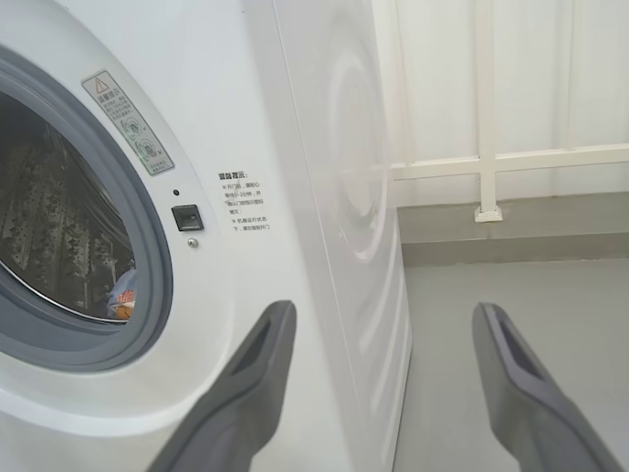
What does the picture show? A grey two-fingered gripper is in front of a white front-loading washing machine with its door opening visible, beside a grey floor and a white railing.
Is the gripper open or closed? It's open.
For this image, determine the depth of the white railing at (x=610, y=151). about 1092 millimetres
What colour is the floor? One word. Grey
